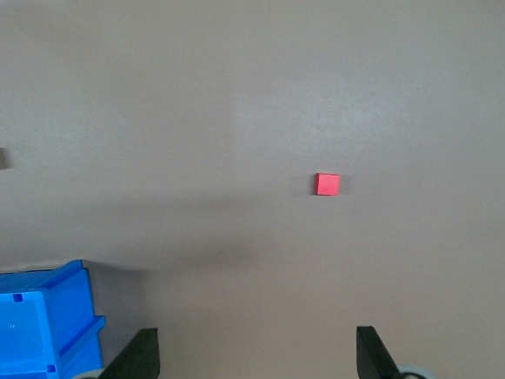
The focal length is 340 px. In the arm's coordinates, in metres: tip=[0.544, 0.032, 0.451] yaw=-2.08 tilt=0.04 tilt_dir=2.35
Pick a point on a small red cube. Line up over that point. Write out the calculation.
Small red cube: pixel (327, 182)
Spot straight below the gripper: (274, 203)
Offset right in the picture ≈ 0.092 m
Offset up in the picture ≈ 0.039 m
Picture right, in the arm's axes = (cos(yaw), sin(yaw)) = (cos(-2.08), sin(-2.08)) = (-0.487, -0.873)
Picture up, in the arm's axes = (-sin(yaw), cos(yaw)) = (0.873, -0.487)
Move = offset right × picture right + offset up × picture up = 0.092 × (-0.487, -0.873) + 0.039 × (0.873, -0.487) = (-0.011, -0.099) m
New position = tip + move = (0.544, 0.032) + (-0.011, -0.099) = (0.533, -0.067) m
Distance to move = √((-0.011)² + (-0.099)²) = 0.100 m
Lined up before the move (within 0.02 m)? 0.100 ≥ 0.02, so no
